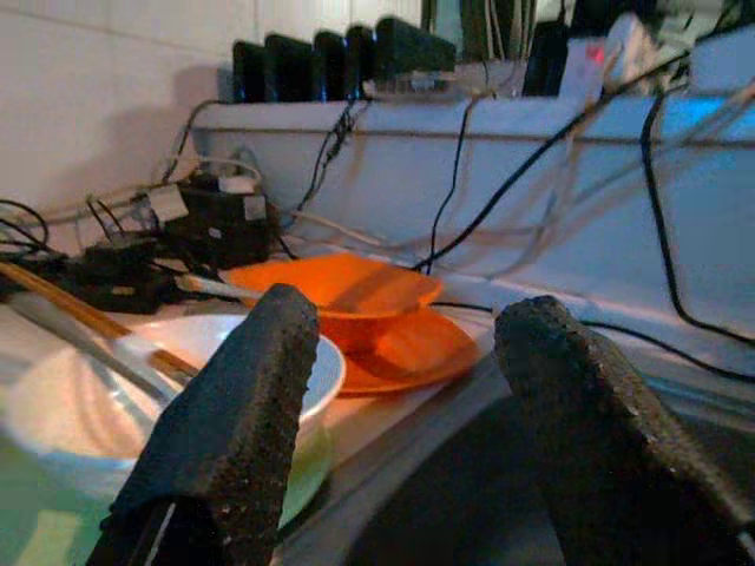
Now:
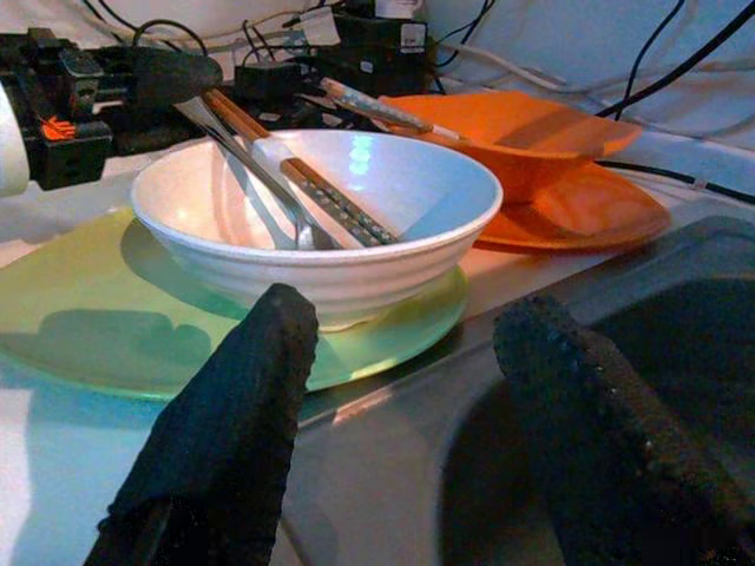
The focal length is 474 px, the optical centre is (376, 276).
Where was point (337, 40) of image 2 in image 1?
[186, 212]
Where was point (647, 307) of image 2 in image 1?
[472, 427]
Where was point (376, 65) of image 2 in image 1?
[224, 231]
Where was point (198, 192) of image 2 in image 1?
[67, 398]
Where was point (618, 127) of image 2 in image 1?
[428, 282]
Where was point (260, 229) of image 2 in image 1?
[128, 420]
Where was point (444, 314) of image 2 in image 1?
[311, 472]
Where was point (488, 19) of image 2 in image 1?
[319, 191]
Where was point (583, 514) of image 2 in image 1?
on the gripper
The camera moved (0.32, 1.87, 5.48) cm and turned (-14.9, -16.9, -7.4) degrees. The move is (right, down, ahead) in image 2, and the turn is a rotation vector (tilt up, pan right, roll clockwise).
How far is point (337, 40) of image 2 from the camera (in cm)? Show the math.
Match in image 1: (186, 212)
Lens distortion: small
With the camera's turn undone = (186, 212) rotated by (14.9, 16.9, 7.4) degrees = (345, 72)
Shift in y = 72 − 40 = 32 px
Pixels from centre = 72 − 276 = -204 px
Depth = (focal length × move down − pixels from centre × move ahead) ÷ shift = (474 × 1.87 − (-204) × 5.48) ÷ 32 = (886.38 − (-1117.92)) ÷ 32 = 2004.3 ÷ 32 = 62.6 cm
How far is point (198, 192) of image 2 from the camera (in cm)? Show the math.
Match in image 1: (67, 398)
Lens distortion: small
With the camera's turn undone = (67, 398) rotated by (14.9, 16.9, 7.4) degrees = (239, 238)
Shift in y = 238 − 192 = 46 px
Pixels from centre = 238 − 276 = -38 px
Depth = (focal length × move down − pixels from centre × move ahead) ÷ shift = (474 × 1.87 − (-38) × 5.48) ÷ 46 = (886.38 − (-208.24)) ÷ 46 = 1094.62 ÷ 46 = 23.8 cm
